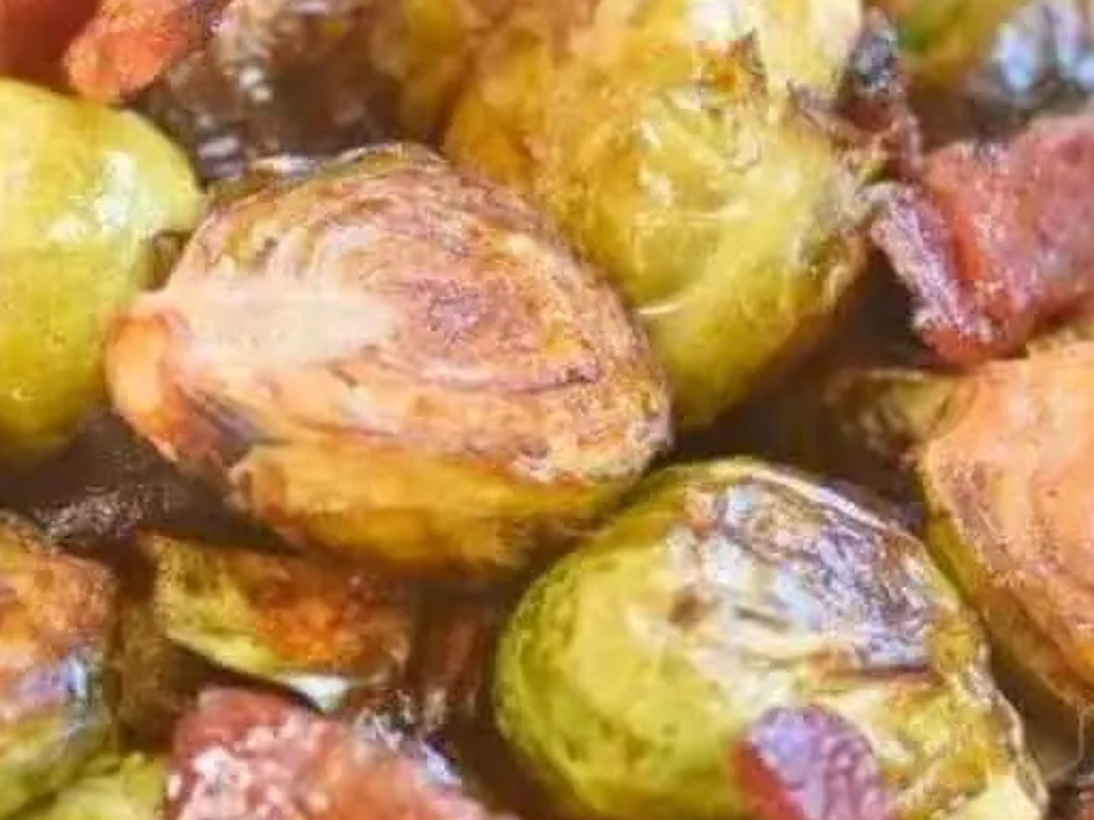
the roasted brussels sprout at (392, 368) camera range = 0.26 m
width (the roasted brussels sprout at (392, 368)) = 0.02 m
